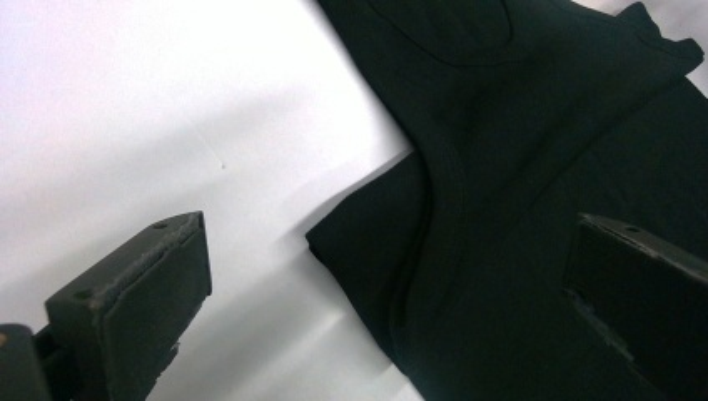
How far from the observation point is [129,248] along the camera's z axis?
0.068 metres

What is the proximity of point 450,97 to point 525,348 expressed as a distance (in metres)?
0.140

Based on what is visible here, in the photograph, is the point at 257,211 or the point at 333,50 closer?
the point at 257,211

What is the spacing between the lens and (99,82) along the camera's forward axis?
156 mm

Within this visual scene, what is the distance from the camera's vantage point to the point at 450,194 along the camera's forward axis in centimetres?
18.7

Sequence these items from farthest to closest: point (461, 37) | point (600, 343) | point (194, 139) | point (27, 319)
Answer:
1. point (461, 37)
2. point (600, 343)
3. point (194, 139)
4. point (27, 319)

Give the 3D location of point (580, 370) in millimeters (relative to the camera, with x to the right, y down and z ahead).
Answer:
(112, 83, 175)

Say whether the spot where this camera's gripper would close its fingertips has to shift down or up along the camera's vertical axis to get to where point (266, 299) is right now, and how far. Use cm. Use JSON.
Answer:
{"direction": "down", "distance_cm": 3.3}

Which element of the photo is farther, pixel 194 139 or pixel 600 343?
pixel 600 343

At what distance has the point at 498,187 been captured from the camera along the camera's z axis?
0.652 feet

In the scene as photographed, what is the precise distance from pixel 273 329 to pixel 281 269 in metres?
0.024

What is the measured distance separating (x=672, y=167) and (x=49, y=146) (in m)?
0.366

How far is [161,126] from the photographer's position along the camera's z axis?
157 millimetres

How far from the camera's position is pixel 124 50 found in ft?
0.540

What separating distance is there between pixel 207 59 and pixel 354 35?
0.082 m

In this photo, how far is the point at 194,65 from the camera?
17.3 centimetres

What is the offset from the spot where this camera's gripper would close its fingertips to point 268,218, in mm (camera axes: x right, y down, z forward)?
(-47, 1, 44)

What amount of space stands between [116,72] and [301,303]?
13.1 cm

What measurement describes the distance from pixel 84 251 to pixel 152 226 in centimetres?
7.7

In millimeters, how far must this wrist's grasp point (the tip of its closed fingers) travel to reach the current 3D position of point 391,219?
59

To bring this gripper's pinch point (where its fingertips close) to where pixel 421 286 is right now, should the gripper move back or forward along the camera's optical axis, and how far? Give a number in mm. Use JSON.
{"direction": "forward", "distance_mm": 52}

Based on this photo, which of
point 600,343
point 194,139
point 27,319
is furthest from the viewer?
point 600,343

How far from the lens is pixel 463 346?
0.161m

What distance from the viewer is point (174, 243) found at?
0.074m

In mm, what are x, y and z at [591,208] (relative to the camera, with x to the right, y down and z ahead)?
(146, 5, 219)

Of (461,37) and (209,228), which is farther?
(461,37)

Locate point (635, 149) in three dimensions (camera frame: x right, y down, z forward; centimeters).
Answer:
(19.8, -3.5, 25.0)
